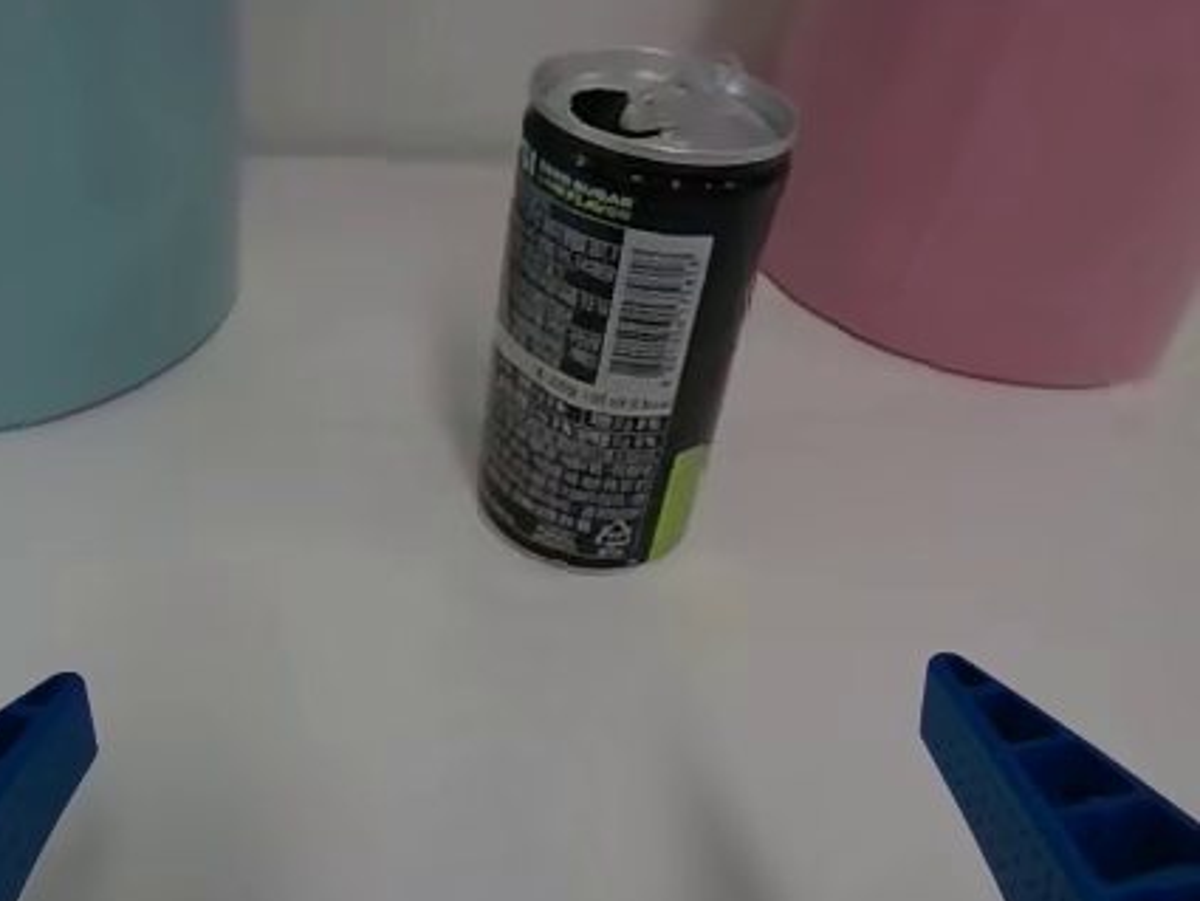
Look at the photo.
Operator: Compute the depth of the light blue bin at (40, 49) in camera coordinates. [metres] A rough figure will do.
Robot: around 0.22 m
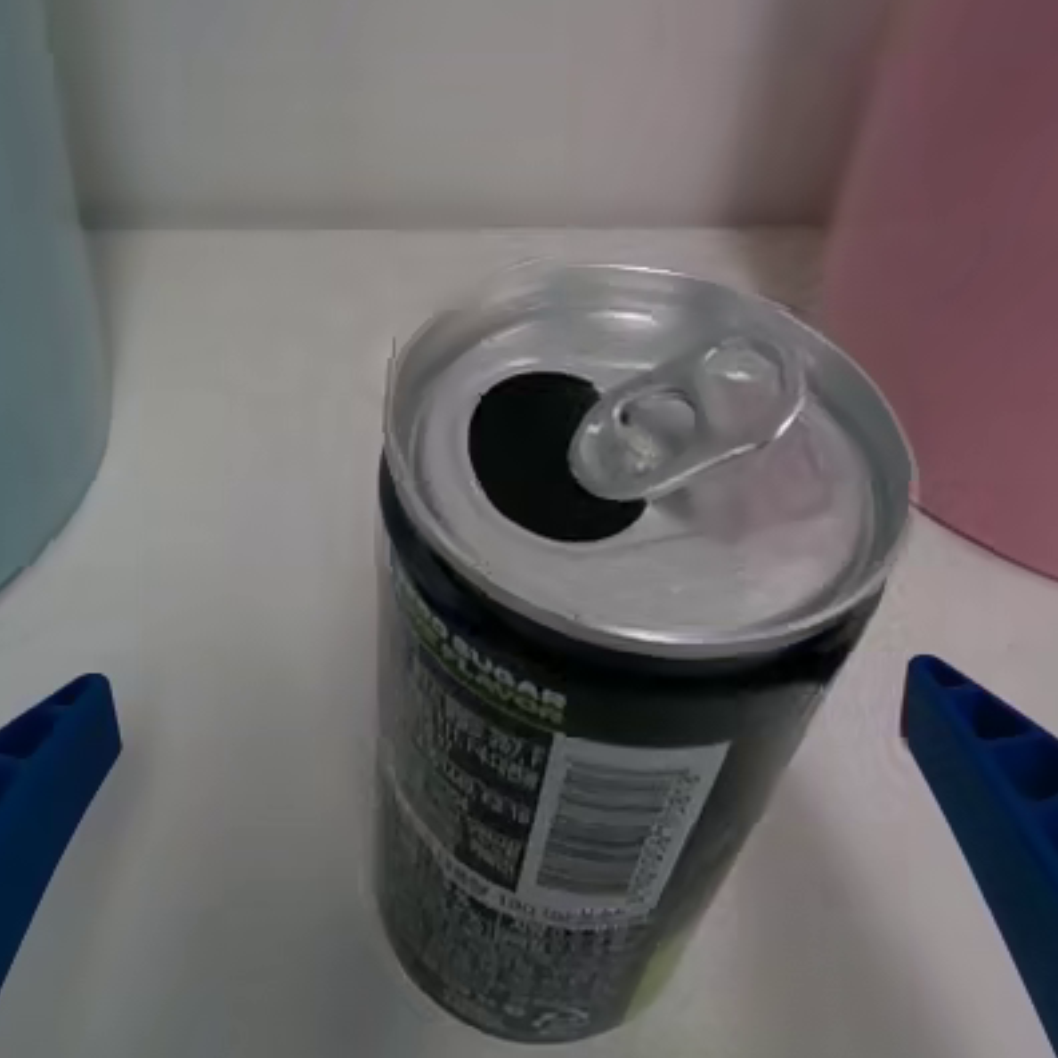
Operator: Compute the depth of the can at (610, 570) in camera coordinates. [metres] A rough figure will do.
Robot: around 0.09 m
